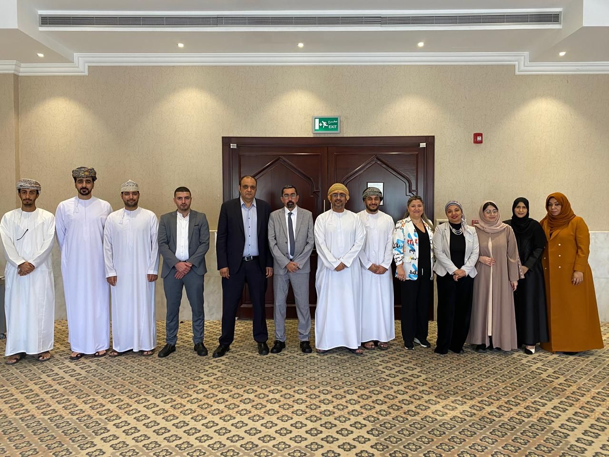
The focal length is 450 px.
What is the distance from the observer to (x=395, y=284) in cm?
596

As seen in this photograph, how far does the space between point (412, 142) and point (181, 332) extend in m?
3.76

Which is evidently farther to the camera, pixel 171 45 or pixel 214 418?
pixel 171 45

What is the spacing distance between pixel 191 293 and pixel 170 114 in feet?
8.42

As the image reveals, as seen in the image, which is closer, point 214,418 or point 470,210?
point 214,418

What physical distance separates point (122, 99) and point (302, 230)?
3.14 meters

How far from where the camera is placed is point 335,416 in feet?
10.4

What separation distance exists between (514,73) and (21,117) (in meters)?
6.46

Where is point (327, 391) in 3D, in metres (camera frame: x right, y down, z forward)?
(0.19, 1.31, 3.59)

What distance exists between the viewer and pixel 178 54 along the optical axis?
572 centimetres

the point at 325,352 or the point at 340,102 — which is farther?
the point at 340,102

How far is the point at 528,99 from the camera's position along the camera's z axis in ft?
19.0

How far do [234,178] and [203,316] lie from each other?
2031 mm

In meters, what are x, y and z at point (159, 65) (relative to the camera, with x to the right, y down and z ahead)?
(-1.88, -2.11, 5.78)

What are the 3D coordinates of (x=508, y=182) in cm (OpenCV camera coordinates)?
(266, -61, 582)

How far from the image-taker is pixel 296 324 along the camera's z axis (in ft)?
18.8

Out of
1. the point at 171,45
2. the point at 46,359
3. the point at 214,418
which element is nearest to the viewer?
the point at 214,418

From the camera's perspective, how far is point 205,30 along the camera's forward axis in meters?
4.94

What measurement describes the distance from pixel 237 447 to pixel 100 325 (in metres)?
2.43

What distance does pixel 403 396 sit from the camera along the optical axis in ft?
11.5

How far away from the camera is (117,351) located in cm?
452

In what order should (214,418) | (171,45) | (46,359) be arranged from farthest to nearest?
(171,45)
(46,359)
(214,418)

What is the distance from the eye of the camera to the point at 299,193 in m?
5.91
